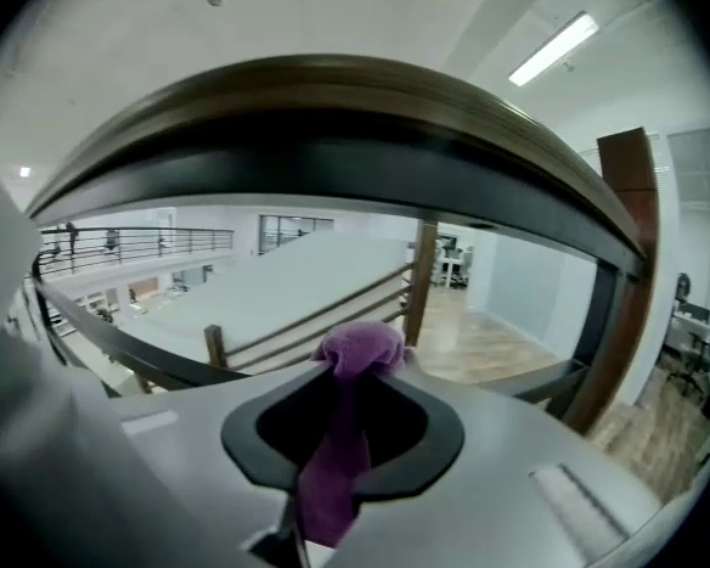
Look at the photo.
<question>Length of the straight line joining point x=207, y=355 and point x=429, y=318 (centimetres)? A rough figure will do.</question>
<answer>Around 289 cm, point to point.</answer>
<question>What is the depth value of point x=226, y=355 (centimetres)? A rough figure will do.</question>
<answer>The camera is 169 cm from point x=226, y=355.</answer>
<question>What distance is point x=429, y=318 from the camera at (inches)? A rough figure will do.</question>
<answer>Around 95 in.</answer>
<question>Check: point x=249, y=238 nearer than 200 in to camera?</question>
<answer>No.</answer>
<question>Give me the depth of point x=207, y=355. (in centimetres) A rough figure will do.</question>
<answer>Around 175 cm.</answer>
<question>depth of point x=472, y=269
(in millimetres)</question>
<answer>It's roughly 2646 mm from the lens.</answer>
